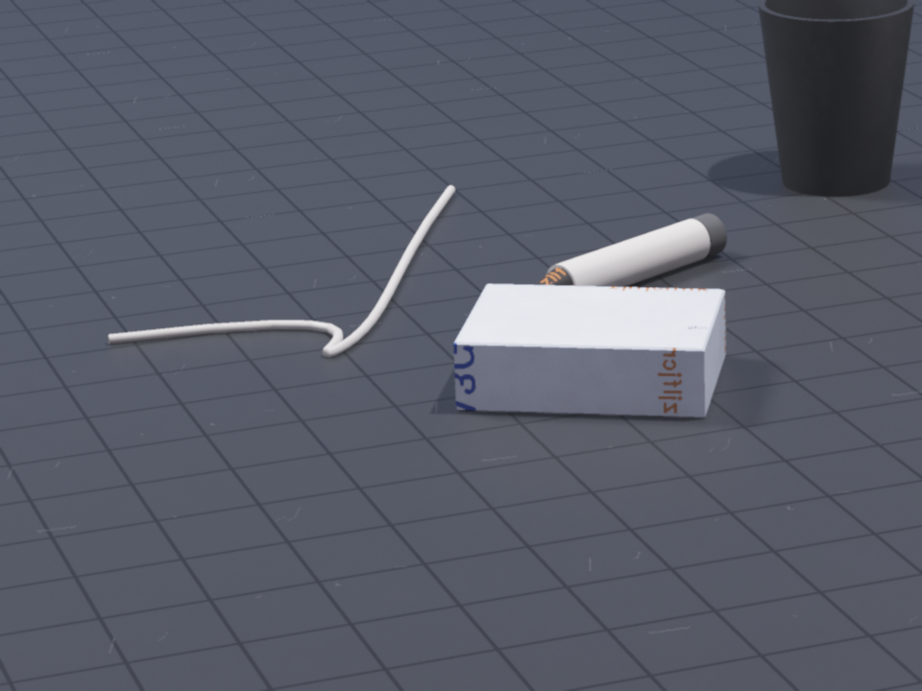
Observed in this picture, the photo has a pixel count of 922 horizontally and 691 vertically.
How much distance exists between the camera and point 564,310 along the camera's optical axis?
128.9cm

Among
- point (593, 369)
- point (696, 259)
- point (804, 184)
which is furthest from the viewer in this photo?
point (804, 184)

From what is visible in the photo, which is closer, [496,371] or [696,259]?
[496,371]

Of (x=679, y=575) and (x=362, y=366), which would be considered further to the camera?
(x=362, y=366)

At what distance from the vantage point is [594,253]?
1.387m

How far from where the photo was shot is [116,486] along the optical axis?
120.8 centimetres

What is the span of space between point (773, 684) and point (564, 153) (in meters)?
0.603

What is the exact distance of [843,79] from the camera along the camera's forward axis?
1.486 m

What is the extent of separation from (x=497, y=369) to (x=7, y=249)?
1.042ft

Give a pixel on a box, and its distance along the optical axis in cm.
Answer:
(591, 350), 124.9 cm

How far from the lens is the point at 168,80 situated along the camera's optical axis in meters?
1.755

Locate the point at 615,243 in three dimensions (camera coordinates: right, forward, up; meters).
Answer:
(0.068, 1.459, 0.045)

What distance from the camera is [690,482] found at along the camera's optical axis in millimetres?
1190

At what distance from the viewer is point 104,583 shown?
3.688 ft

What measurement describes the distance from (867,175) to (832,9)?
3.35 inches

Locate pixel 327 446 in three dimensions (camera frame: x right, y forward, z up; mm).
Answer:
(-50, 1237, -38)

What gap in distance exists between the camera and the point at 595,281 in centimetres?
137.8

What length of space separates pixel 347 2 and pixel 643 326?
68.1cm
